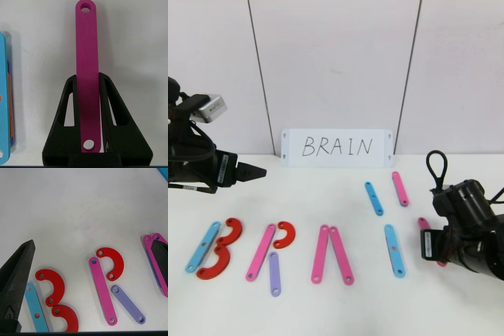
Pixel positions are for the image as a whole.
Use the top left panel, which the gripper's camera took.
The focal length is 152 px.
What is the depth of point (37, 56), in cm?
14.4
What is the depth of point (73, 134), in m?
0.082
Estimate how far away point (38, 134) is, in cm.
14.5
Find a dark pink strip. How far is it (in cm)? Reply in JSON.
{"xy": [87, 58], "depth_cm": 12.6}
